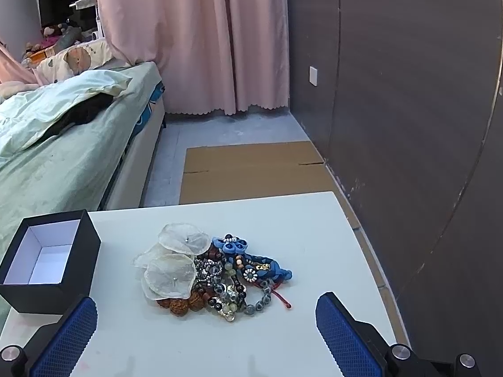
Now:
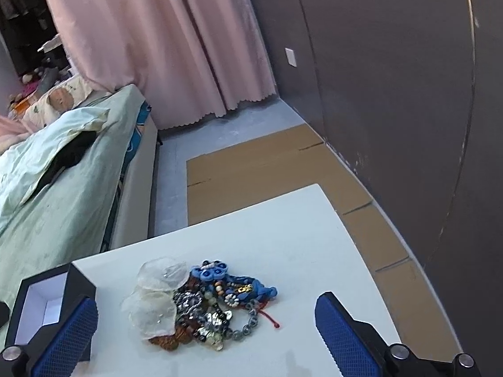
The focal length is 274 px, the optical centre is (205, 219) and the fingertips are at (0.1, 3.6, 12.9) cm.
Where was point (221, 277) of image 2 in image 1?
[241, 253]
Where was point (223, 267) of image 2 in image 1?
[244, 244]
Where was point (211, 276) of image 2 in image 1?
[233, 249]
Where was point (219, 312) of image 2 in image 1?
[237, 284]
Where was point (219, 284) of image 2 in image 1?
[240, 258]
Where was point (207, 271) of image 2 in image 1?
[230, 244]
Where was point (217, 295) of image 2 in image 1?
[236, 267]
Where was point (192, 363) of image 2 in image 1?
[201, 330]
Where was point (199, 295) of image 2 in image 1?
[220, 264]
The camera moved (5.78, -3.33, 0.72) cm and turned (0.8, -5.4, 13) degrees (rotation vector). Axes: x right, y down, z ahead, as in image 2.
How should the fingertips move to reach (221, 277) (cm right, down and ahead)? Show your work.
Match in image 1: (241, 253)
Lens distortion: small
Corrected for the turn = (241, 253) rotated by (-0.8, 5.4, -13) degrees = (275, 245)
Shift in x = 275 - 221 = 54 px
Pixels from centre = 275 - 205 = 70 px
Depth = (focal length × move right - pixels from centre × move ahead) / shift = (274 × 5.78 - 70 × 0.72) / 54 = (1583.72 - 50.4) / 54 = 1533.32 / 54 = 28.4 cm
Right of the camera ≈ 1.7 cm
Down from the camera ≈ 6.2 cm
Offset = (right, down, depth) - fingertips = (1.7, 6.2, 28.4) - (0.1, 3.6, 12.9) = (1.6, 2.6, 15.5) cm
Between the fingers? no
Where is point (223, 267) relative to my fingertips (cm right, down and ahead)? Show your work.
Match in image 1: (244, 244)
Lens distortion: small
Corrected for the turn = (244, 244) rotated by (-0.8, 5.4, -13) degrees = (276, 236)
Shift in x = 276 - 223 = 53 px
Pixels from centre = 276 - 205 = 71 px
Depth = (focal length × move right - pixels from centre × move ahead) / shift = (274 × 5.78 - 71 × 0.72) / 53 = (1583.72 - 51.12) / 53 = 1532.6 / 53 = 28.9 cm
Right of the camera ≈ 2.0 cm
Down from the camera ≈ 5.2 cm
Offset = (right, down, depth) - fingertips = (2.0, 5.2, 28.9) - (0.1, 3.6, 12.9) = (1.9, 1.6, 16.0) cm
Between the fingers? no
